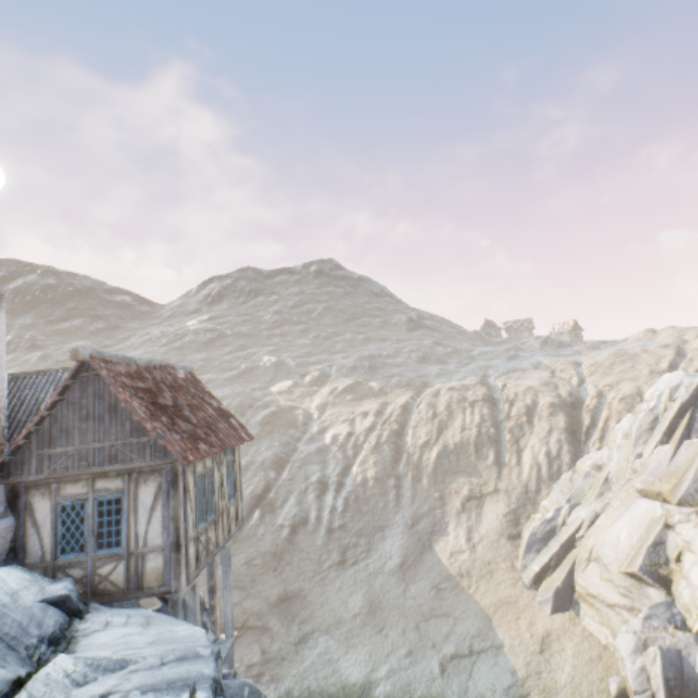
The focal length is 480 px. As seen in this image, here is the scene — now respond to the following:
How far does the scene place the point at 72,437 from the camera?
42.4 feet

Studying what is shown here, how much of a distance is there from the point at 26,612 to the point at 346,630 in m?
22.2

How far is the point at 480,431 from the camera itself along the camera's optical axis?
1744 inches

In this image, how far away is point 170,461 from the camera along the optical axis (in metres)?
12.8

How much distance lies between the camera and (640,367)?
4714 cm

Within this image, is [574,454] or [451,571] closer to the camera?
[451,571]

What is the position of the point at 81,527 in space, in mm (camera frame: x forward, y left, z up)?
(12883, 6499, -4308)

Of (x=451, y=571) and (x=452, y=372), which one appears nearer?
(x=451, y=571)

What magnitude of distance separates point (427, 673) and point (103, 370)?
841 inches

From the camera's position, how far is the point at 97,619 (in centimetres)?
1112

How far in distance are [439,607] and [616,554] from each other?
1027 cm

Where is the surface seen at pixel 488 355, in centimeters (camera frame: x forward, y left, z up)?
(7725, -2315, -104)

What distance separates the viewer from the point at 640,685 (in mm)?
19382

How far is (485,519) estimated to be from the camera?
34.8 m

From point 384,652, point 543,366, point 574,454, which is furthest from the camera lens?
point 543,366

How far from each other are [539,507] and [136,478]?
1169 inches

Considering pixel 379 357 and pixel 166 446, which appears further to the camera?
pixel 379 357

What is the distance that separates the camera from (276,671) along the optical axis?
26.2 meters

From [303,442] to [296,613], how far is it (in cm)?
1951

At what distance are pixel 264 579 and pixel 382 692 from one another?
38.9ft

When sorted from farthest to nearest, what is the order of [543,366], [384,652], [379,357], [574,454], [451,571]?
1. [379,357]
2. [543,366]
3. [574,454]
4. [451,571]
5. [384,652]

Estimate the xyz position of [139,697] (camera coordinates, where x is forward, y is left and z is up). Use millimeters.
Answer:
(7809, 2987, -5010)

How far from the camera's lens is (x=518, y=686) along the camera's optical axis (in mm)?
22136
